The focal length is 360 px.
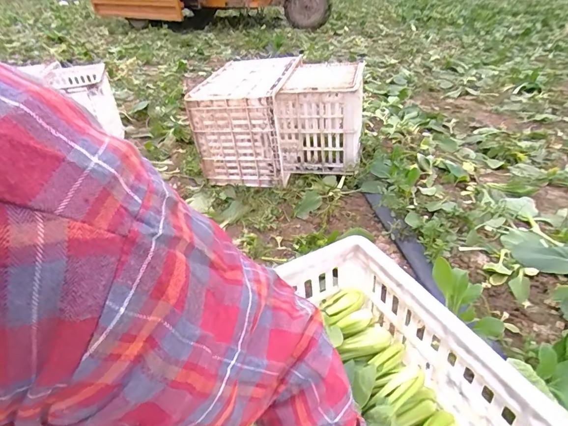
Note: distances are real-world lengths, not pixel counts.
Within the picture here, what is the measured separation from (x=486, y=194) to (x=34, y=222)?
123.6 centimetres

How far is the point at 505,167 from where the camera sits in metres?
1.321

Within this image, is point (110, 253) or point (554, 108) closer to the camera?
point (110, 253)

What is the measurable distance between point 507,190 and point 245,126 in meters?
0.887

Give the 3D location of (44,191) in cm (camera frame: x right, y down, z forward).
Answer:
(-9.0, -0.8, 13.5)

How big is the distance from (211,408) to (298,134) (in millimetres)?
1112

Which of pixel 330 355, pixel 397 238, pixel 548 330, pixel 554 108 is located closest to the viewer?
pixel 330 355

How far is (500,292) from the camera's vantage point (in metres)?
0.833

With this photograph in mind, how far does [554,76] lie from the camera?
2241mm

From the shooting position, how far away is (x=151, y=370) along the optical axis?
176 mm

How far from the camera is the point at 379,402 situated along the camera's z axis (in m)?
0.448

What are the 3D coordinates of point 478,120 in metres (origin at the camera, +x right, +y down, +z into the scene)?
(0.936, -0.445, 1.719)

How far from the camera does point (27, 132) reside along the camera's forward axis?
0.447 feet

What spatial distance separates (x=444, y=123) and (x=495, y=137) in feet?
0.776

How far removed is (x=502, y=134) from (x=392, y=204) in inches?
35.67

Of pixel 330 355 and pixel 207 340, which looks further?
pixel 330 355

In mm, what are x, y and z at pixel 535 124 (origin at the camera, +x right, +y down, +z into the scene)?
(1131, -398, 1607)

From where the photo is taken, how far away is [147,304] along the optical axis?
167 millimetres

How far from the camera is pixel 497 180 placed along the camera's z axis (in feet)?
4.142

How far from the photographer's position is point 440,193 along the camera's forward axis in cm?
116.8

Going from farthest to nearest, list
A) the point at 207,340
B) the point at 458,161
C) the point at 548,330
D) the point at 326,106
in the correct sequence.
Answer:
1. the point at 458,161
2. the point at 326,106
3. the point at 548,330
4. the point at 207,340

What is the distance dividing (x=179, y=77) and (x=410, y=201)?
2.101m
